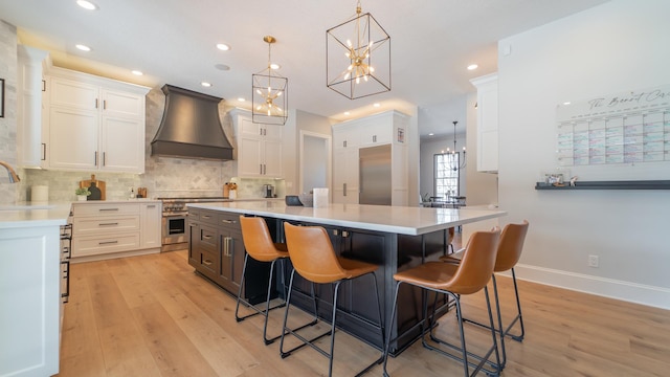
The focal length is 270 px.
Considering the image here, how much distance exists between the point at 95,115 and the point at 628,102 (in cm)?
631

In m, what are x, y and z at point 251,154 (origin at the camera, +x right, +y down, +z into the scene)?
(-1.70, -0.69, 5.48)

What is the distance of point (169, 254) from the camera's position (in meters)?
4.16

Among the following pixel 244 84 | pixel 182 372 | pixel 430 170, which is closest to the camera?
pixel 182 372

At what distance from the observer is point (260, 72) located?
13.4 ft

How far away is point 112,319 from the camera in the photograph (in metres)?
2.07

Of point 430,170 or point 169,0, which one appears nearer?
point 169,0

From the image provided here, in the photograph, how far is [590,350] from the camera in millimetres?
1674

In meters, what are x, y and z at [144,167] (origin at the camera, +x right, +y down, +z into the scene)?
(-3.17, -0.36, 4.48)

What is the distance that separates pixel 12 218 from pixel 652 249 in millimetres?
4559

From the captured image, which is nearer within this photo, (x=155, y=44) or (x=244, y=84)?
(x=155, y=44)

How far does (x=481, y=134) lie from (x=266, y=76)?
3220 millimetres

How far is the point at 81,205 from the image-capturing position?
362cm

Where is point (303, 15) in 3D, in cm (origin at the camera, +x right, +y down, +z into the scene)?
(-32, -174, 271)

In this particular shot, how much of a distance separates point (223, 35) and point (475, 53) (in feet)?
10.3

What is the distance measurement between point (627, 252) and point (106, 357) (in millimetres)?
4159

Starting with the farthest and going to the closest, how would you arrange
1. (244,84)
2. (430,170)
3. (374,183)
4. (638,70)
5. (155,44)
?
(430,170) > (374,183) > (244,84) > (155,44) > (638,70)

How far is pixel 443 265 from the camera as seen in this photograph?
5.45 feet

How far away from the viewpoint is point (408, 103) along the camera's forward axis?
214 inches

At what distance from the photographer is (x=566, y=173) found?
108 inches

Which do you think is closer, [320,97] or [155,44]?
[155,44]

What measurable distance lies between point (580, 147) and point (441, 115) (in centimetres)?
418

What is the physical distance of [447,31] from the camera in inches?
118
